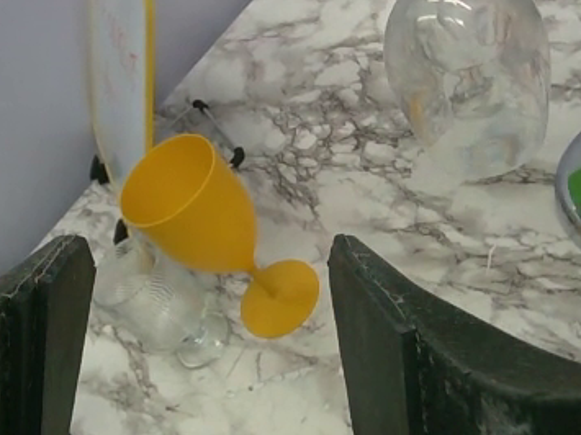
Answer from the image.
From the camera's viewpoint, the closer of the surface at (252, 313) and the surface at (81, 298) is the surface at (81, 298).
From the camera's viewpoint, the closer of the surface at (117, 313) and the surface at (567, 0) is the surface at (117, 313).
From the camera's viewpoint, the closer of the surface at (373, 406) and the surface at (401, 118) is the surface at (373, 406).
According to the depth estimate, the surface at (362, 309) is 11 cm from the camera.
